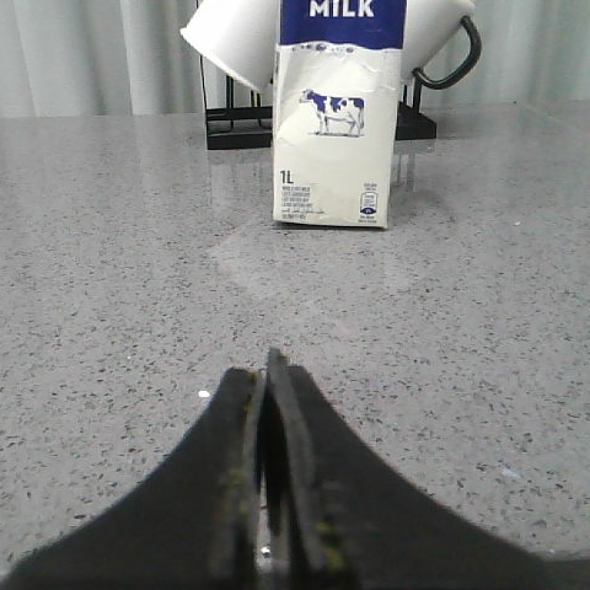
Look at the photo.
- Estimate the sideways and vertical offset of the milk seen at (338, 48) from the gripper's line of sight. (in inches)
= 1.9 right; 2.7 up
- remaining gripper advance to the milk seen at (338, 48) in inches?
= 10.5
